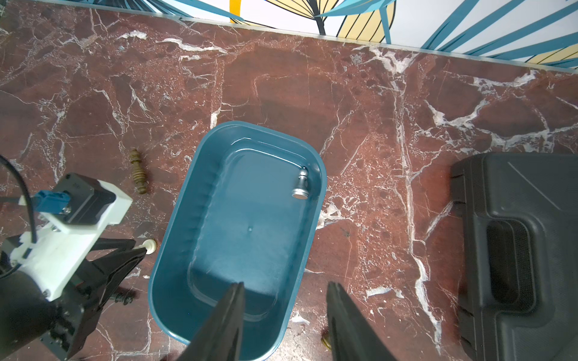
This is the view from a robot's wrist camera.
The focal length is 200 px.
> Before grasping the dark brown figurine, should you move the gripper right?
no
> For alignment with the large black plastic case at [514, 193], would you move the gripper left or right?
right
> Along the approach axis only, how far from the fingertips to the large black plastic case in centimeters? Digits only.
13.0
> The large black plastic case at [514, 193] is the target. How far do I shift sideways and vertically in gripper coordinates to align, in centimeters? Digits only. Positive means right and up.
(25.1, -2.5)
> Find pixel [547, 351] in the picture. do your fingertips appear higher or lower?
higher
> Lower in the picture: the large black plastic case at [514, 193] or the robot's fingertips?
the robot's fingertips
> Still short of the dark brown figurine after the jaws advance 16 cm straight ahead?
yes
